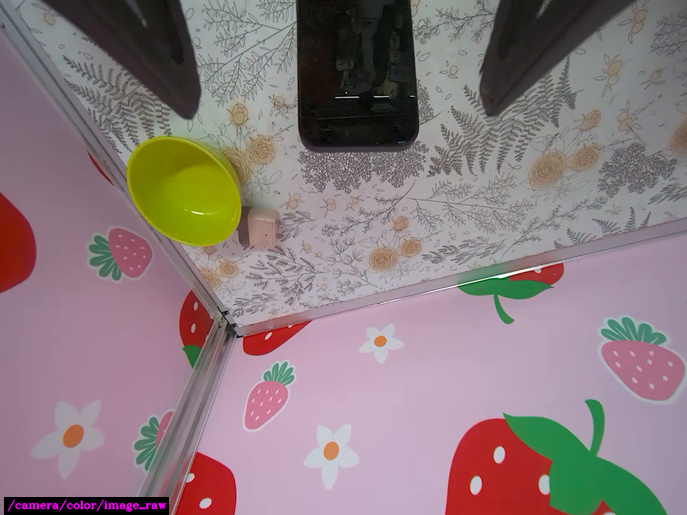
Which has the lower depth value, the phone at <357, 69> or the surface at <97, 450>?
phone at <357, 69>
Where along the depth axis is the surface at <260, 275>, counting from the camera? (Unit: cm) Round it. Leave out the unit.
42
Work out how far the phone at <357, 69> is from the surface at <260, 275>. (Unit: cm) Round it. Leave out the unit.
31
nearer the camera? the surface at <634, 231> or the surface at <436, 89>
surface at <436, 89>
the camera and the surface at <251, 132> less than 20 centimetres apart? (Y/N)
N
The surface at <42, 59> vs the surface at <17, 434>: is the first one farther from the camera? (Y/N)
Y
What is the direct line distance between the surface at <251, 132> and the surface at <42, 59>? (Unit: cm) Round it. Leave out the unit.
24
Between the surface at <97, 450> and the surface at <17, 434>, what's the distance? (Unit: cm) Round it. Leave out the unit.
8
